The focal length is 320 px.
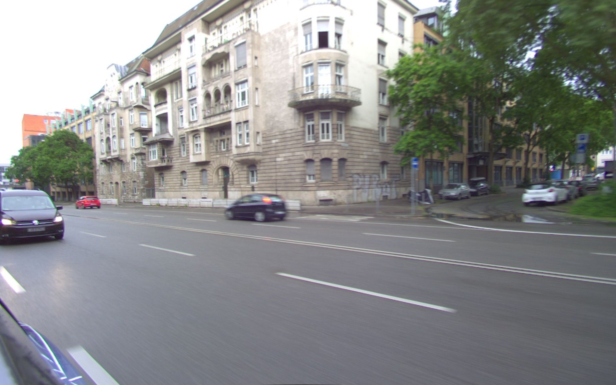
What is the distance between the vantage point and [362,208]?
71.1 ft

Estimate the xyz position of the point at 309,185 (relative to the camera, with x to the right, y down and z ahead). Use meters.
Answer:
(0.51, -0.43, 24.52)

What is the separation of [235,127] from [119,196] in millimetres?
31726

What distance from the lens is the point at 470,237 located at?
975 cm

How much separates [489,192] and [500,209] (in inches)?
649

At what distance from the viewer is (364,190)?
2642 centimetres

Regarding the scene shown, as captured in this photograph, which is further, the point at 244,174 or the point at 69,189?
the point at 69,189

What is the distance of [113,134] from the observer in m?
48.3

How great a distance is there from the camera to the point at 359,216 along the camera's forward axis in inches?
722

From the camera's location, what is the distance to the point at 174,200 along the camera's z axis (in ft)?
109

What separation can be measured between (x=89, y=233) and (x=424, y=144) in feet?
70.8

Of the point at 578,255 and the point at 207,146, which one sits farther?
the point at 207,146

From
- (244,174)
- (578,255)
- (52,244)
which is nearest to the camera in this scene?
(578,255)

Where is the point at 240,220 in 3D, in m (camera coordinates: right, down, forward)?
(-3.43, 1.56, 17.52)

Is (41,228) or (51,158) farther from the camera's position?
(51,158)

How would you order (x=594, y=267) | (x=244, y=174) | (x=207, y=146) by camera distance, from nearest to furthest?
(x=594, y=267) < (x=244, y=174) < (x=207, y=146)

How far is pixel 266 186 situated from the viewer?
91.2ft

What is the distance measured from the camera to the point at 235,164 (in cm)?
3059

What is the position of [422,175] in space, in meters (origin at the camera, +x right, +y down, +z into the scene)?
(12.27, -1.61, 33.09)

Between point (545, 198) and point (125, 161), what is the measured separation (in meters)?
50.5

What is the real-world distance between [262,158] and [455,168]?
991 inches

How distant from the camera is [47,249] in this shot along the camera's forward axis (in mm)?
9364

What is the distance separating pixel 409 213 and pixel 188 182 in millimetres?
26737
